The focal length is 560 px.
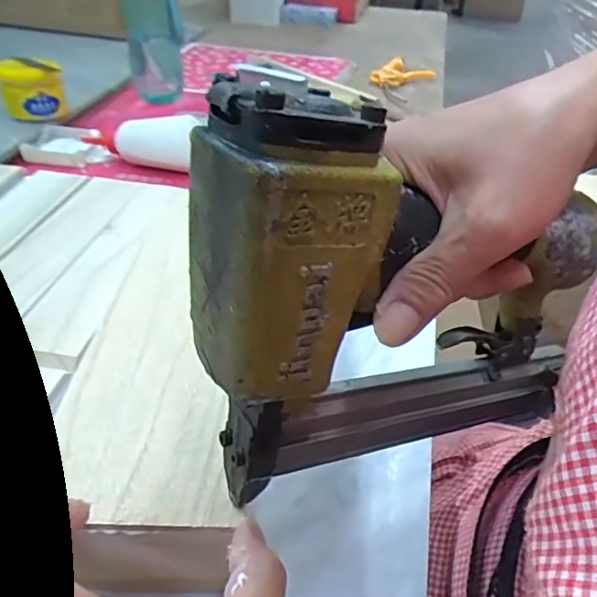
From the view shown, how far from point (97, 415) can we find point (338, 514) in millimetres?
141

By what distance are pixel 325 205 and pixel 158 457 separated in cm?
16.2

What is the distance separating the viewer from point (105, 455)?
27.1 cm

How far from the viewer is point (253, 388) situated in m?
0.19

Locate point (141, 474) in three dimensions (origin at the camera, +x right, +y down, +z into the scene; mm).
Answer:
(-73, 82, 262)

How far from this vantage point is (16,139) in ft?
2.35

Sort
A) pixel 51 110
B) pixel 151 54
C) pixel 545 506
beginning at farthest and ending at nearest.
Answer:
pixel 151 54
pixel 51 110
pixel 545 506

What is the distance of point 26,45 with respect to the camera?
1.14 meters

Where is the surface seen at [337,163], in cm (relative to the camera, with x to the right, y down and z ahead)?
(1.2, -4.1, 17.1)

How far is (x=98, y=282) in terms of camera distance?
47.3 cm

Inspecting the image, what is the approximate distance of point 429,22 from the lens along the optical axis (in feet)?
5.08

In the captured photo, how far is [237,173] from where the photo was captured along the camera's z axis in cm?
16.3

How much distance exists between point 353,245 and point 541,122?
0.291ft

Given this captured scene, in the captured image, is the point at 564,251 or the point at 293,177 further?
the point at 564,251

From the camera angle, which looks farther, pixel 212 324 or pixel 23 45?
pixel 23 45

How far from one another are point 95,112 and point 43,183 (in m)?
0.27

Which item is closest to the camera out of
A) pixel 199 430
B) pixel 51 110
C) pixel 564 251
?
pixel 564 251

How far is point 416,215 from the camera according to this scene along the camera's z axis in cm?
21.3

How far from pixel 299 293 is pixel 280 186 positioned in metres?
0.04

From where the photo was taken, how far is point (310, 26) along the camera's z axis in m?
1.39

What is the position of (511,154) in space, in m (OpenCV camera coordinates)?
(0.078, -0.052, 0.201)

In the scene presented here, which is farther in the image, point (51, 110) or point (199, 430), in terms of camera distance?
point (51, 110)

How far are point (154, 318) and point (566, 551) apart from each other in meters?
0.27
